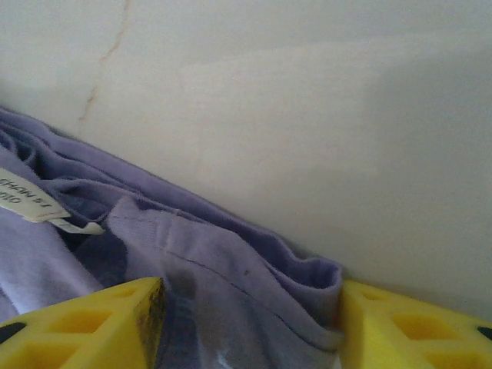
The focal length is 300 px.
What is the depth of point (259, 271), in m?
0.081
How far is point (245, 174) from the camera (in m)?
0.098
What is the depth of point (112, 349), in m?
0.060
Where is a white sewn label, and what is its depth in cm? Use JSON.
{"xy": [21, 196], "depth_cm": 10.2}
